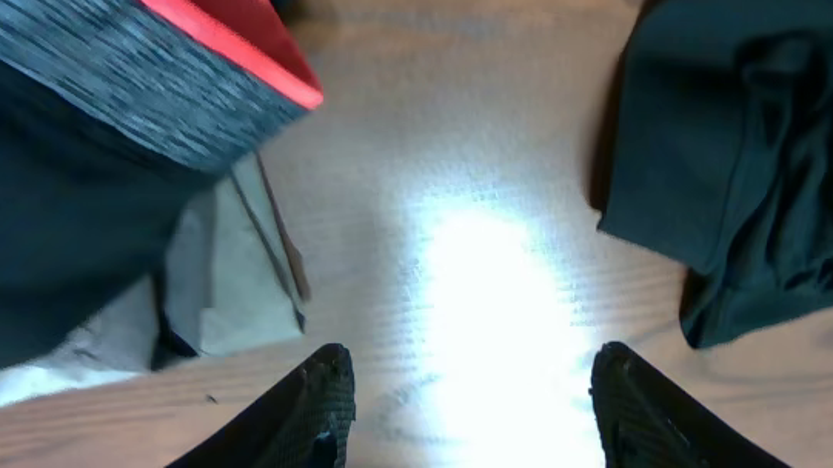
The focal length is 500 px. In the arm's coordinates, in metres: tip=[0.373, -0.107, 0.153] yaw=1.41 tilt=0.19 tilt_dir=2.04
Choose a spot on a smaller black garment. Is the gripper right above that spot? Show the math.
Smaller black garment: pixel (787, 170)
Going straight down, the gripper lands at: (422, 148)
Error right in the picture ≈ 0.175 m
Error up in the picture ≈ -0.006 m
Picture right, in the arm's axes = (cos(yaw), sin(yaw)) = (cos(1.41), sin(1.41)) = (0.160, 0.987)
Picture up, in the arm's axes = (-sin(yaw), cos(yaw)) = (-0.987, 0.160)
Move = error right × picture right + error up × picture up = 0.175 × (0.160, 0.987) + (-0.006) × (-0.987, 0.160) = (0.034, 0.172) m
Target = tip + move = (0.373, -0.107) + (0.034, 0.172) = (0.407, 0.065) m
Length of the move = √(0.034² + 0.172²) = 0.175 m
Lined up (within 0.02 m)? 0.175 ≥ 0.02, so no
